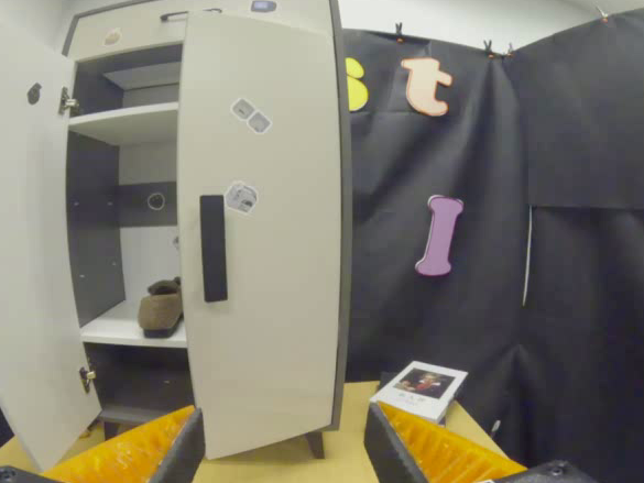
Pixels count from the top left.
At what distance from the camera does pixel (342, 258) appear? Roughly 22.3 inches
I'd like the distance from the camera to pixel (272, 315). Roughly 19.8 inches
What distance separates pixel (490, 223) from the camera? Roughly 45.3 inches
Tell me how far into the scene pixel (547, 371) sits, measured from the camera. Roughly 39.1 inches
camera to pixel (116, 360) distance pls Roughly 26.1 inches
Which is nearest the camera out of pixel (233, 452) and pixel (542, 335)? Pixel (233, 452)
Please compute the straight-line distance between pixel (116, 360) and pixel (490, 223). Roughly 48.5 inches
